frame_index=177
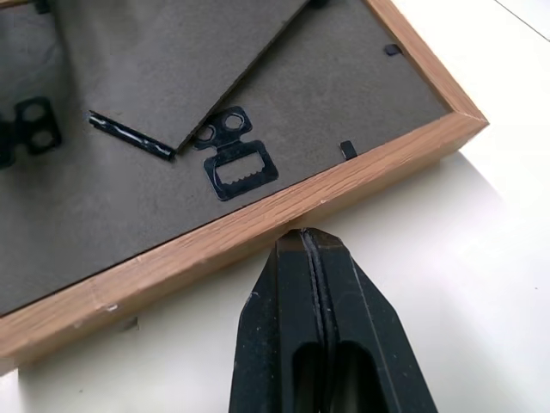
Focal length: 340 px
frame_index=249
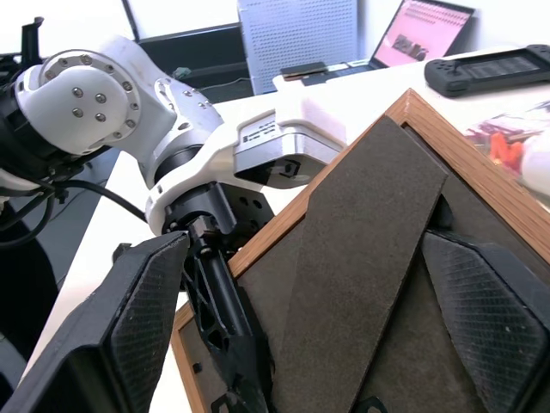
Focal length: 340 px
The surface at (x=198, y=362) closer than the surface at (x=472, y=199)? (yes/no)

no

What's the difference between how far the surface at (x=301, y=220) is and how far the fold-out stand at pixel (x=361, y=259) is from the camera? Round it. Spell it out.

two centimetres

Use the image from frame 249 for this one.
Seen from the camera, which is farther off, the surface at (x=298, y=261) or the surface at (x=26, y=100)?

the surface at (x=26, y=100)

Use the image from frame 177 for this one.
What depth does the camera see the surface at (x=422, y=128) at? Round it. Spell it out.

eleven centimetres

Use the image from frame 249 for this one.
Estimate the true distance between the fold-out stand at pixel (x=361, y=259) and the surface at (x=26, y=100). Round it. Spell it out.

nineteen centimetres

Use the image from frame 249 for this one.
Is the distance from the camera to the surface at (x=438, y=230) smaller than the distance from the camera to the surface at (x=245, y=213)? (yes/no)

yes

